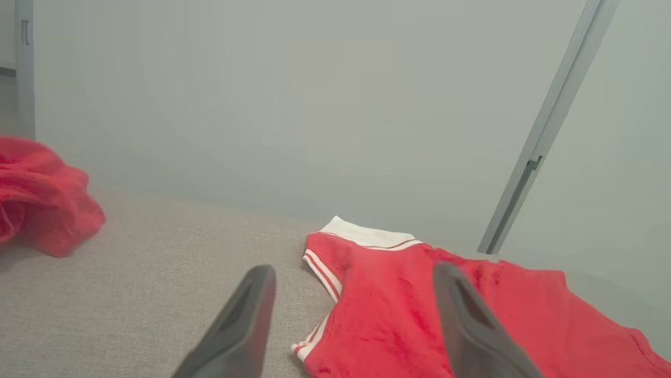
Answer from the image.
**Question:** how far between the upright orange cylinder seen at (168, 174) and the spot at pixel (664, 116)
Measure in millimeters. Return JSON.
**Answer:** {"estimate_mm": null}

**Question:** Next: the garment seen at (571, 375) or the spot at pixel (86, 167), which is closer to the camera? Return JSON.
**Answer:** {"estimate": "garment seen at (571, 375)"}

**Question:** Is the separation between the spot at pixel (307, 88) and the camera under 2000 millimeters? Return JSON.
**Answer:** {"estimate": true}

